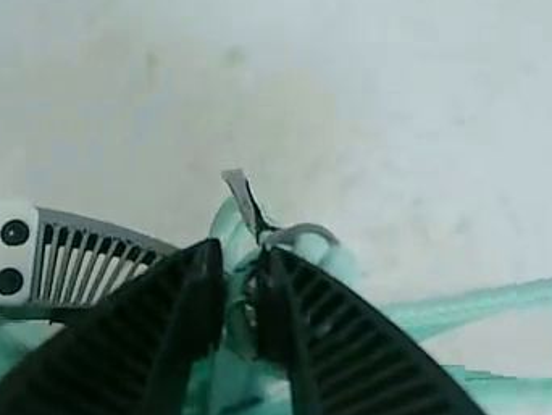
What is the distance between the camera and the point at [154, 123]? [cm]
Its depth is about 35.6 cm.
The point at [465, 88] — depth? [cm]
Around 38.3 cm.
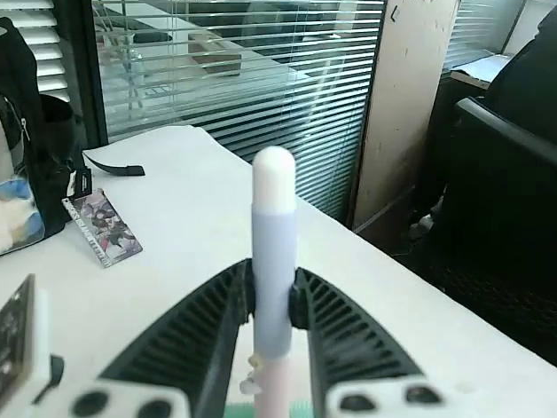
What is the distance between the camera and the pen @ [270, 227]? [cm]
Its depth is about 12.2 cm.
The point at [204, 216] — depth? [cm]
Around 52.6 cm.
